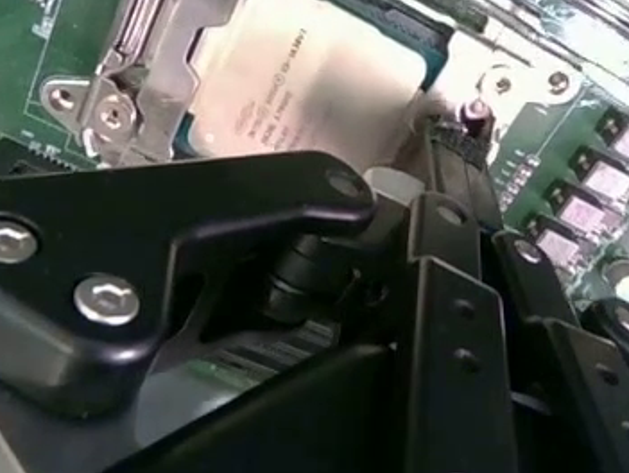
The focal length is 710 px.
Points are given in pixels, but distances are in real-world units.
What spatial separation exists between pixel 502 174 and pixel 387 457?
0.105 meters

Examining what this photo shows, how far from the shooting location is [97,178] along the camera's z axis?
0.090 m

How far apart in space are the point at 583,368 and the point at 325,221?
42mm

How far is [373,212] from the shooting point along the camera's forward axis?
11.3 cm

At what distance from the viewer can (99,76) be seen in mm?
152

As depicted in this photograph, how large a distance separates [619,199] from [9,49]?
0.141 metres

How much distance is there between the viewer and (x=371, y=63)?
142 mm

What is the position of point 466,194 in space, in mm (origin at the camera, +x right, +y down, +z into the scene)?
(29, -8, 133)

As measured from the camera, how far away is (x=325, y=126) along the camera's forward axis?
15.1 cm

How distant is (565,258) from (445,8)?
0.219 feet

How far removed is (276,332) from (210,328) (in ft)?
0.035

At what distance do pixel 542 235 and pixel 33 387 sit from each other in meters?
0.122

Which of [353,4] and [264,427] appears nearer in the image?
[264,427]

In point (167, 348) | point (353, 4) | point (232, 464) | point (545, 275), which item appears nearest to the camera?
point (232, 464)

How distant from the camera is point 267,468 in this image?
0.224ft

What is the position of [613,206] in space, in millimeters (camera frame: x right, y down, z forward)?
(71, -7, 163)

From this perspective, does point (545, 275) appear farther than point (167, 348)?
Yes

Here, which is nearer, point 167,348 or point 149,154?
point 167,348

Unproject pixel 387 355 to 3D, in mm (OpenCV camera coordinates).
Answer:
(9, 15, 89)

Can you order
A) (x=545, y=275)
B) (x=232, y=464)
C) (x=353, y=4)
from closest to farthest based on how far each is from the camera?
(x=232, y=464)
(x=545, y=275)
(x=353, y=4)

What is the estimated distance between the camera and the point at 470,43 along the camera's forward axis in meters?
0.138

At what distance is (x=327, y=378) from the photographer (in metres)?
0.082

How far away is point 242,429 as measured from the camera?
0.071 metres
